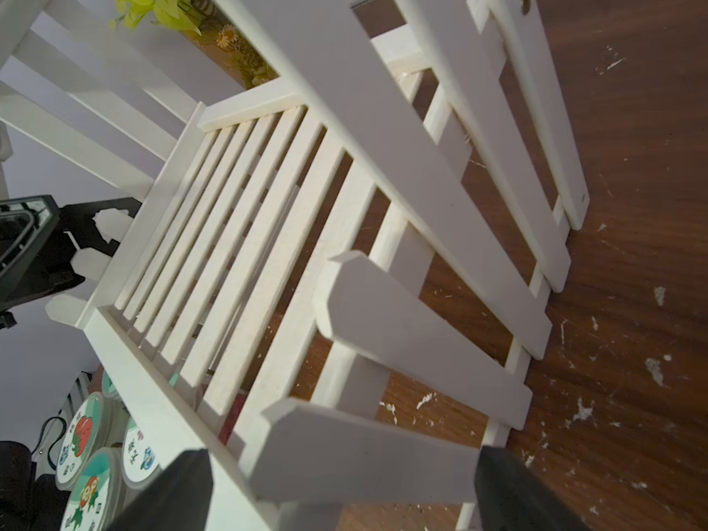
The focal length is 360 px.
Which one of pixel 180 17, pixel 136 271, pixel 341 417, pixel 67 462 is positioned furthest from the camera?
pixel 180 17

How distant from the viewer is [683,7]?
24.2 centimetres

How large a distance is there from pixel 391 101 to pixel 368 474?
8.9 cm

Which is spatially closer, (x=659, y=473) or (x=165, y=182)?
(x=659, y=473)

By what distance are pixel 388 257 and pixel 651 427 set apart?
160 millimetres

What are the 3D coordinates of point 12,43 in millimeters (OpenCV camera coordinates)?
(-209, -126, 207)

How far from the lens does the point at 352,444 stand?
0.090m

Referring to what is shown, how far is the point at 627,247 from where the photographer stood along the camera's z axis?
0.210 metres

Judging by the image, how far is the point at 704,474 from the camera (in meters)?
0.159

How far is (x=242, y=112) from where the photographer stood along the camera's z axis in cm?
22.5

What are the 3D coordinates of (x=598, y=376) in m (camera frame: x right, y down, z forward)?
(0.124, 0.053, 0.194)

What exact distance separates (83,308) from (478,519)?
295mm

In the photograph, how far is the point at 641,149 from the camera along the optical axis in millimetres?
225

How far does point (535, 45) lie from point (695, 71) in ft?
0.507

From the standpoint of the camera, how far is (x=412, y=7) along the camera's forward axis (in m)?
0.092

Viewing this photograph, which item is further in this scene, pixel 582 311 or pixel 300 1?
pixel 582 311

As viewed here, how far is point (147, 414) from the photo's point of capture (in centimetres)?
14.6

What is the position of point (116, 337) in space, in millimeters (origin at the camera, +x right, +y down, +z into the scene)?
(-133, 37, 194)

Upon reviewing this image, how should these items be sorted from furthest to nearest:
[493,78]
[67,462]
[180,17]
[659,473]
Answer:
[180,17]
[67,462]
[659,473]
[493,78]

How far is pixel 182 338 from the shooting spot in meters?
0.171

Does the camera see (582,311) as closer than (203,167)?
Yes

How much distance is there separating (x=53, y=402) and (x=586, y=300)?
0.888 meters

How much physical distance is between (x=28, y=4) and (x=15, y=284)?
16.3 centimetres
